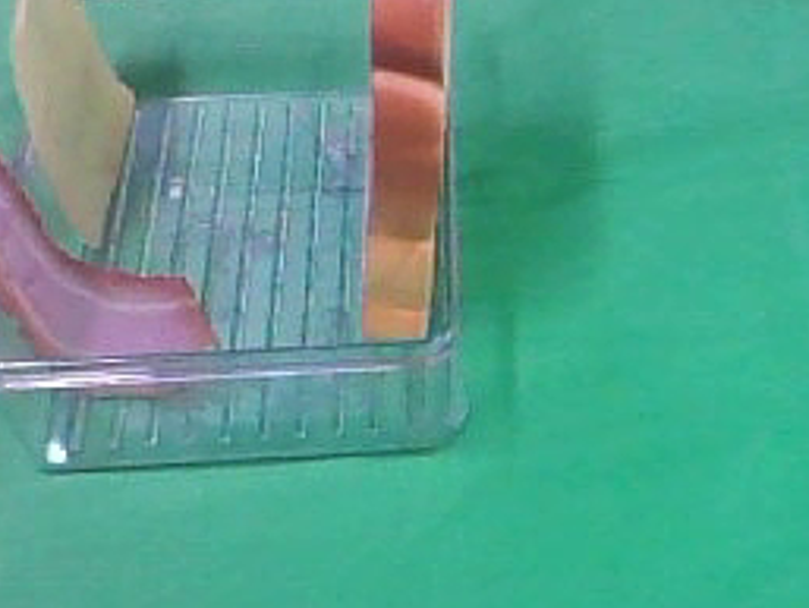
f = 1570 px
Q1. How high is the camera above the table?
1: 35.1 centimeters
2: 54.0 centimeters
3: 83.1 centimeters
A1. 1: 35.1 centimeters

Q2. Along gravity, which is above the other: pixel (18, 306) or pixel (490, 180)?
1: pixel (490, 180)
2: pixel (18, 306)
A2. 2: pixel (18, 306)

